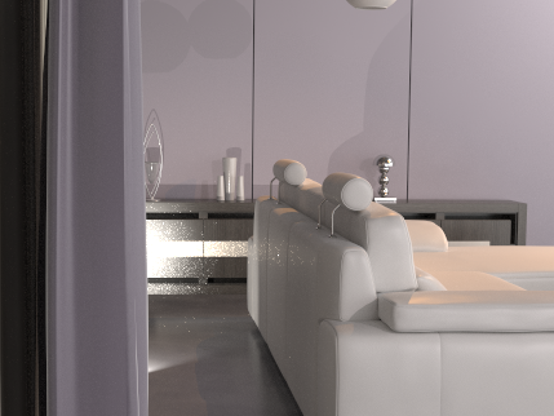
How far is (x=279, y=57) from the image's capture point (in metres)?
7.23

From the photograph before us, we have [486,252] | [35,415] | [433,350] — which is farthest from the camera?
[486,252]

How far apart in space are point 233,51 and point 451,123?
57.9 inches

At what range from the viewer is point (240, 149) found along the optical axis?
23.8 feet

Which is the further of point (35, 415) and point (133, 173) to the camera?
point (35, 415)

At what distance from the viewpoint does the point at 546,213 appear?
7.49 m

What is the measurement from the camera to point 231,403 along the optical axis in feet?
13.6

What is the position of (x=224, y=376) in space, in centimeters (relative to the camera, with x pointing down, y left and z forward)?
(68, 21, 460)

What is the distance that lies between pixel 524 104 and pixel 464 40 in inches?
22.4

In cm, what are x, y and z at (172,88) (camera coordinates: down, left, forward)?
(-75, 65, 717)

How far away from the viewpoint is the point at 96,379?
4.88ft

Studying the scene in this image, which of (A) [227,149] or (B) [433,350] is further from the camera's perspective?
(A) [227,149]

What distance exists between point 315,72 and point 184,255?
1.45 meters

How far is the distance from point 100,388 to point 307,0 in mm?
5948

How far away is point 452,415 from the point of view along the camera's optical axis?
311cm

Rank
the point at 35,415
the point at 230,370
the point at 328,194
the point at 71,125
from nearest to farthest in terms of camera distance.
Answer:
the point at 71,125 < the point at 35,415 < the point at 328,194 < the point at 230,370

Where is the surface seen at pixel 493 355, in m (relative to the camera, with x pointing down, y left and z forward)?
(0.40, -0.59, 3.12)

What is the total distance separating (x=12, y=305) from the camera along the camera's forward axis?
164 cm

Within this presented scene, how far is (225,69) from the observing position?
7.19m

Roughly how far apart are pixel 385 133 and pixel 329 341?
14.1 feet

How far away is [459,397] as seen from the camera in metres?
3.11

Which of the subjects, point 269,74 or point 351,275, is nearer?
point 351,275

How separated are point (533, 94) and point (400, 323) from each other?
183 inches
